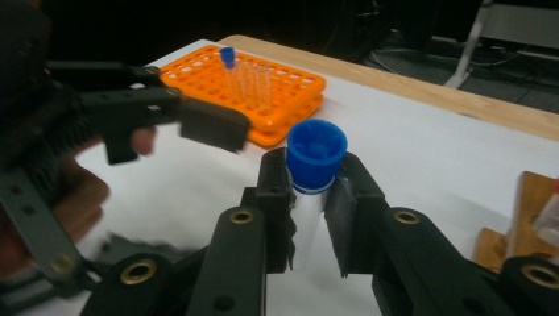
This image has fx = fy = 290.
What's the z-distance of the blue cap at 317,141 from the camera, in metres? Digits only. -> 0.074
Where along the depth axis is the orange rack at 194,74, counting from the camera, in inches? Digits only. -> 17.1
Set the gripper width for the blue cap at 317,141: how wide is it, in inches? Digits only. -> 0.5
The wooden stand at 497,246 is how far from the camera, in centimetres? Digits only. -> 22.3
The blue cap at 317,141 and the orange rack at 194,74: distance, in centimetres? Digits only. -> 40.4
